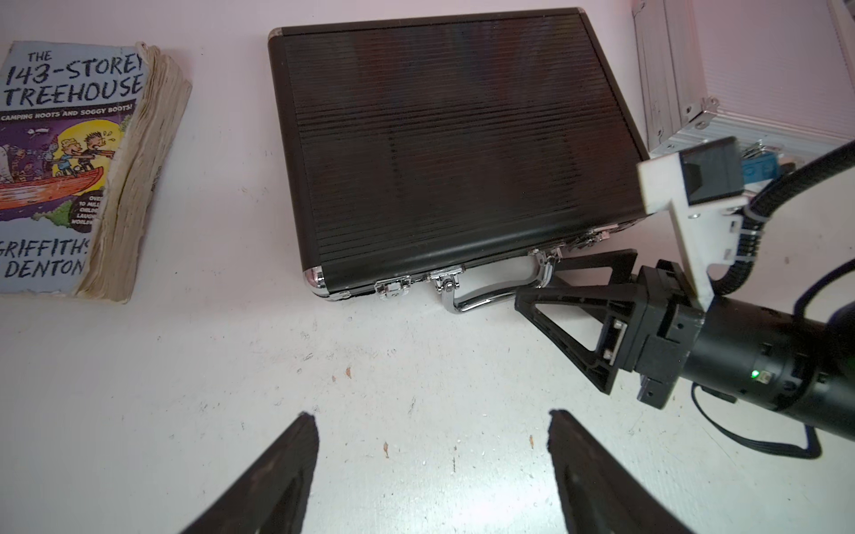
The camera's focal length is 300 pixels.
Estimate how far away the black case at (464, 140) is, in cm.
25.0
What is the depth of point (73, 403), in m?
0.218
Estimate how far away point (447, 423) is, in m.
0.247
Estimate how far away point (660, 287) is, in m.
0.185
